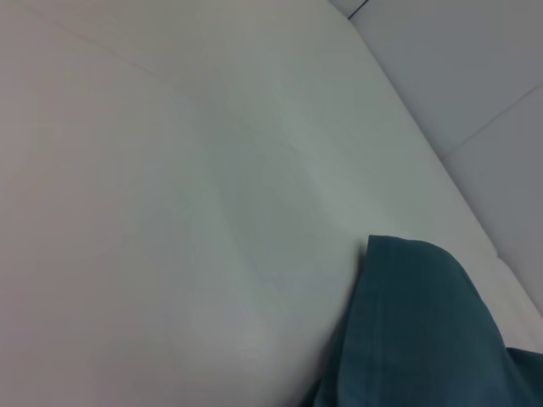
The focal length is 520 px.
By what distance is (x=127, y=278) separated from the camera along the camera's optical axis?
20.6 centimetres

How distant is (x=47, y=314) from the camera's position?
0.171m

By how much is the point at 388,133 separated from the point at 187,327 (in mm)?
571

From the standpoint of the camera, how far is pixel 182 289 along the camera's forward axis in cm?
22.5

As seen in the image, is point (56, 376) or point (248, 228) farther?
point (248, 228)

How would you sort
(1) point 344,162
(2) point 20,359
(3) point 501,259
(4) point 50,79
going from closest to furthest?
(2) point 20,359, (4) point 50,79, (1) point 344,162, (3) point 501,259

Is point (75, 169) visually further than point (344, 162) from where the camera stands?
No

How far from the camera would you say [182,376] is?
0.643ft

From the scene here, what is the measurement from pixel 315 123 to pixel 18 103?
12.85 inches

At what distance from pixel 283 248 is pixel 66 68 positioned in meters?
0.154

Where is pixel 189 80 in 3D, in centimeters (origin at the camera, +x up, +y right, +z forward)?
(8.7, -5.3, 35.8)

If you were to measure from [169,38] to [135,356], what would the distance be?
0.850 ft

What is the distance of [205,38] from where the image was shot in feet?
1.405

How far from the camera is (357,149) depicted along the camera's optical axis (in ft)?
1.838

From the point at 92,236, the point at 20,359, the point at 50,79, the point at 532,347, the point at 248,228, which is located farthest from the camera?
the point at 532,347

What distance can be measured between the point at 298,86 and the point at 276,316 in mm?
335

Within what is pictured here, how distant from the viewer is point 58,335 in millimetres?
169

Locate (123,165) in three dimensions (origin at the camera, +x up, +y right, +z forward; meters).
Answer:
(0.020, -0.068, 0.247)

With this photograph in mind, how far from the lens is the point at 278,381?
9.21 inches

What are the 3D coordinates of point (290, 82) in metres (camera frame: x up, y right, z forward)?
(0.128, 0.025, 0.530)

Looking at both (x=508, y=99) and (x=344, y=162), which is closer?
(x=344, y=162)

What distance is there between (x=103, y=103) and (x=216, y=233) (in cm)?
8.8

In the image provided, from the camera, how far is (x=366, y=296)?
320mm
